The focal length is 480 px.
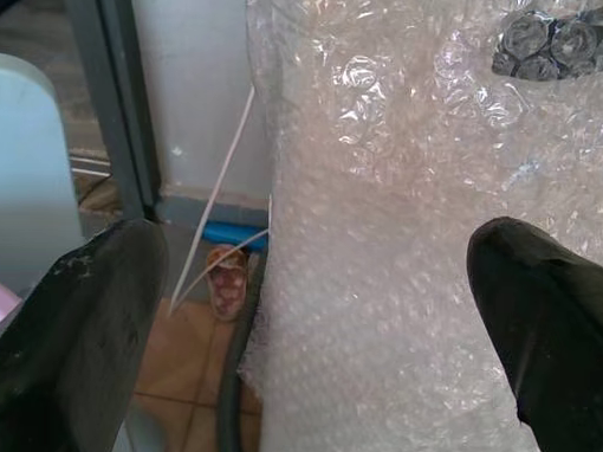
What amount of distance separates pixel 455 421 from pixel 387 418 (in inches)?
1.38

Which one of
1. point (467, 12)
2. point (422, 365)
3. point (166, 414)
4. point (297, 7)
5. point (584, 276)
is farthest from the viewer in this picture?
point (166, 414)

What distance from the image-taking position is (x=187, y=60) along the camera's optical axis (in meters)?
0.780

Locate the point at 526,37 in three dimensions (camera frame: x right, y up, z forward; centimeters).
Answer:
(5.9, 5.0, 12.6)

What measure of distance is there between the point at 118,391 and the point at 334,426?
21.7cm

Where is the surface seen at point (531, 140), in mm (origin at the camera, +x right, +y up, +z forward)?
(67, 25, 141)

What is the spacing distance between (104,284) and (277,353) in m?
0.232

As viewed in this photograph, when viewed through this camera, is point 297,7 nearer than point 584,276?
No

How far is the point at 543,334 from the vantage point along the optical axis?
75 millimetres

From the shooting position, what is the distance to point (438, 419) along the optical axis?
0.729 feet

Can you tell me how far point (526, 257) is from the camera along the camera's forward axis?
82 mm

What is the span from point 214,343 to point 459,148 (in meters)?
0.781

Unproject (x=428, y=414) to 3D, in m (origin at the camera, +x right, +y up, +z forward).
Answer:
(0.058, -0.087, 0.224)

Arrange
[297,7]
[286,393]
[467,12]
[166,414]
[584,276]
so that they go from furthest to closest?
1. [166,414]
2. [286,393]
3. [297,7]
4. [467,12]
5. [584,276]

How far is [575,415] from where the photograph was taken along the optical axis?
68mm

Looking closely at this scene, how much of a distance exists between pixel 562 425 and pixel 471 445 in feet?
0.566

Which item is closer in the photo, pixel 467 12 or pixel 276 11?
pixel 467 12

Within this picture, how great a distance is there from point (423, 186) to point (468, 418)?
114 mm

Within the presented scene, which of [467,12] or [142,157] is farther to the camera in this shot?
[142,157]

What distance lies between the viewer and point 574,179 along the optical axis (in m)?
0.144

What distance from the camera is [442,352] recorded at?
198 mm

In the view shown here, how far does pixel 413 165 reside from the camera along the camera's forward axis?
0.522 feet

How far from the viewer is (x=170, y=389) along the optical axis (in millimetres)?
829
